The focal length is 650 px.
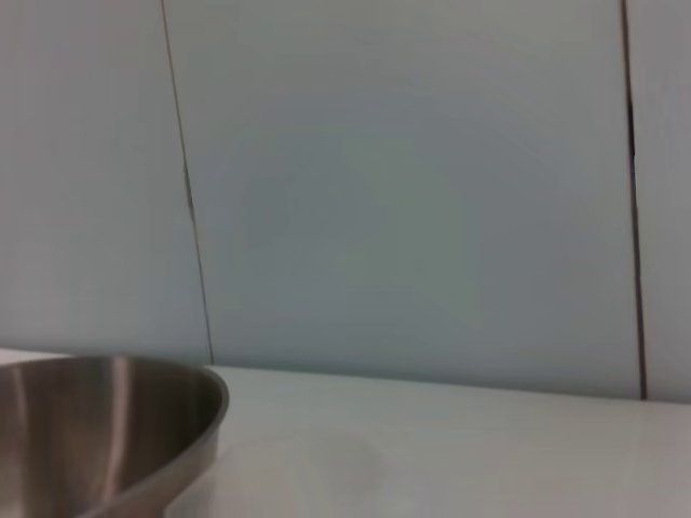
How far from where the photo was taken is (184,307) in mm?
678

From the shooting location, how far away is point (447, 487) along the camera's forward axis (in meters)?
0.366

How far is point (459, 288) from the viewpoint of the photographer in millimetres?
520

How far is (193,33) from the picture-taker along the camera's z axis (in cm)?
60.5

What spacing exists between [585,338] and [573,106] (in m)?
0.165

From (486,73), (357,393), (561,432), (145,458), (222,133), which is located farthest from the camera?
(222,133)

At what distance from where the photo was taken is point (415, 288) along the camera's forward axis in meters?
0.540

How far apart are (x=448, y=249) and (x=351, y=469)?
0.644ft

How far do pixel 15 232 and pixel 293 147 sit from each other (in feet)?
1.366

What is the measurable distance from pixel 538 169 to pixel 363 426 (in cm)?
22.2

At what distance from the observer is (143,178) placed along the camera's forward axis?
2.198 ft

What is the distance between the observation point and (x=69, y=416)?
341 millimetres

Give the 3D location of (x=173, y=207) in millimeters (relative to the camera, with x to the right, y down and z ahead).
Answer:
(-180, -53, 657)

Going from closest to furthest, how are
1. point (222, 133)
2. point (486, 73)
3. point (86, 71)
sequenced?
point (486, 73) → point (222, 133) → point (86, 71)

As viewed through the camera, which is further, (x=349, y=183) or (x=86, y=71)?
(x=86, y=71)

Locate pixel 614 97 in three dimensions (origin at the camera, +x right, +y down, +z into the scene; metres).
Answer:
(0.173, -0.108, 0.437)

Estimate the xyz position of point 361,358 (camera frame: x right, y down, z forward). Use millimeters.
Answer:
(7, 88, 582)

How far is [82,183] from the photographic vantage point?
0.715 metres

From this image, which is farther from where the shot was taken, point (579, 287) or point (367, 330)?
point (367, 330)

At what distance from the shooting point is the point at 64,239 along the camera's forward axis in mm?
747

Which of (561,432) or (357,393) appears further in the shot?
(357,393)

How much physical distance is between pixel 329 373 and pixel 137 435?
287 mm

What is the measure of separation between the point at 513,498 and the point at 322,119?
0.338 metres
